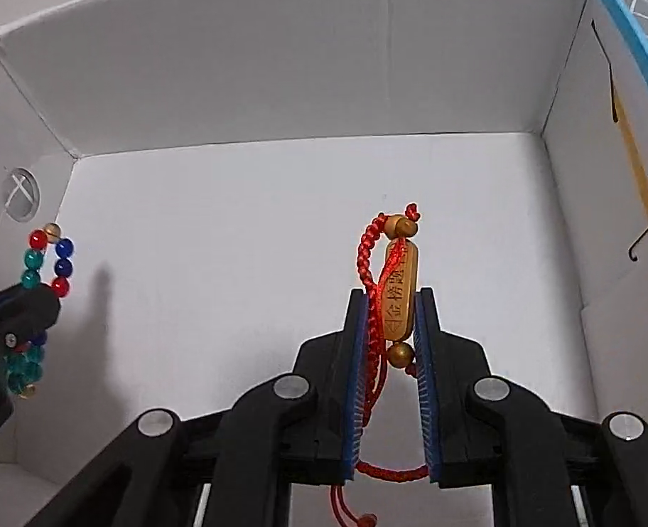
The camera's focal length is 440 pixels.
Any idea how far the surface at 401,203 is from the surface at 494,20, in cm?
10.6 centimetres or so.

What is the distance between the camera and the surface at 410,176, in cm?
23.6 centimetres from the camera.

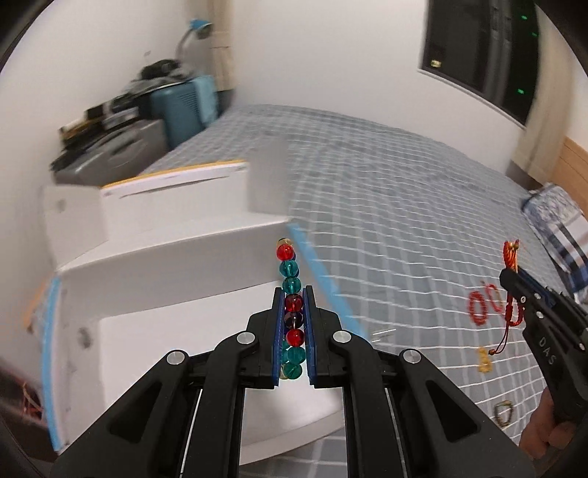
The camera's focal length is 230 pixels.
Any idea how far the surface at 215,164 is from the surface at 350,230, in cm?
31.9 centimetres or so.

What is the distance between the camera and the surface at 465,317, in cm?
31.9 centimetres from the camera.

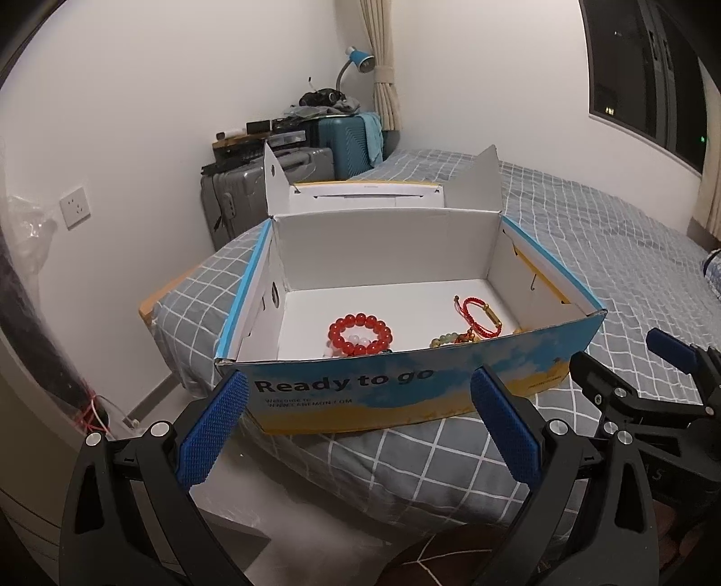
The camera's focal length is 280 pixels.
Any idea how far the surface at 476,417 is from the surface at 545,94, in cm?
136.5 centimetres or so.

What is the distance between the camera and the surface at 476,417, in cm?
23.9 centimetres from the camera.

